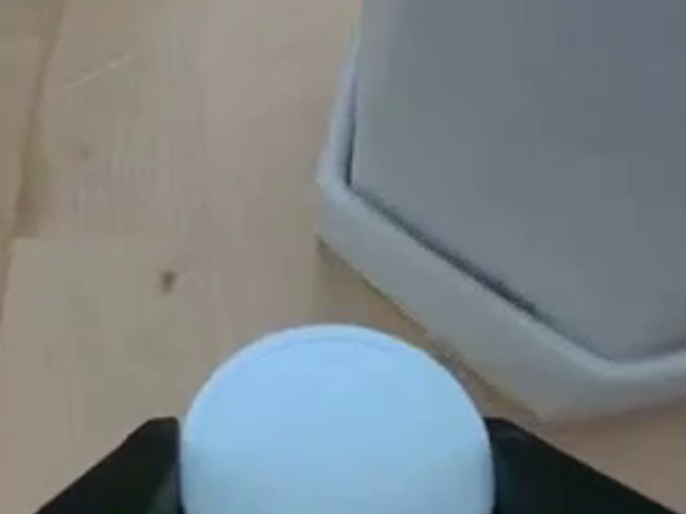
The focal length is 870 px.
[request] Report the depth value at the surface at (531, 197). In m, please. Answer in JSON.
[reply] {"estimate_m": 0.141}
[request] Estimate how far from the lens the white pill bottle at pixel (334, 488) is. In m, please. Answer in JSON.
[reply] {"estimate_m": 0.093}
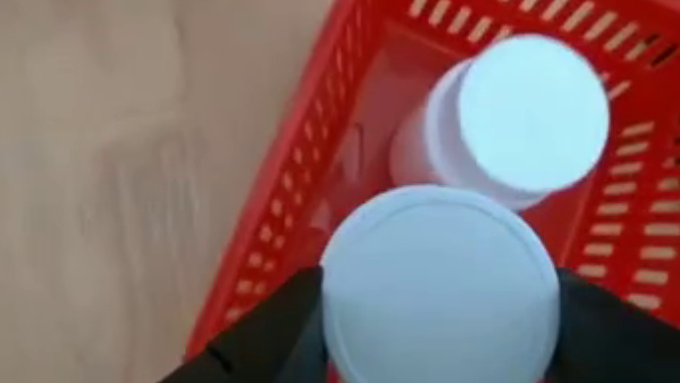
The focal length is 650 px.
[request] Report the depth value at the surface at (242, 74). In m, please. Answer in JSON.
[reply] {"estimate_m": 0.205}
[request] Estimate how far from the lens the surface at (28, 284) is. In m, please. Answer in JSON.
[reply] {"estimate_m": 0.191}
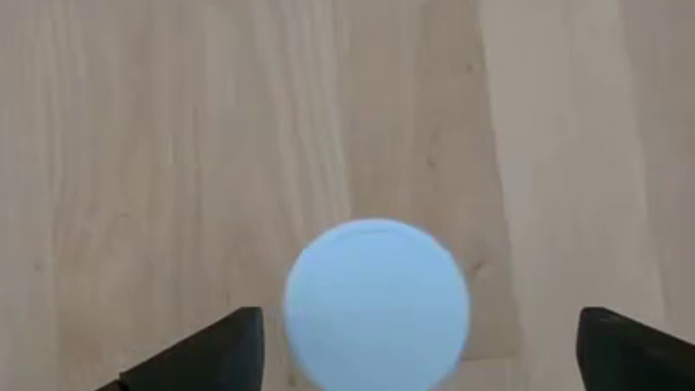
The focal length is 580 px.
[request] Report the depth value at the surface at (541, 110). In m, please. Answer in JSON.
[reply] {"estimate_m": 0.186}
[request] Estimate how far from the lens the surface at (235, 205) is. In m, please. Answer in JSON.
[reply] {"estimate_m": 0.182}
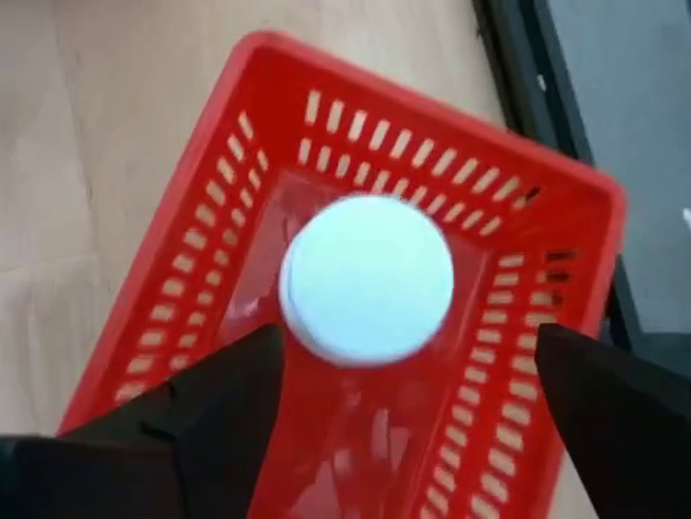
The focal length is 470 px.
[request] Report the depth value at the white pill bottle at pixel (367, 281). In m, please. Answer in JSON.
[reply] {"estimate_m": 0.095}
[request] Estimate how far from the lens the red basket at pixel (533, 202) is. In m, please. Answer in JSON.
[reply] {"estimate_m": 0.138}
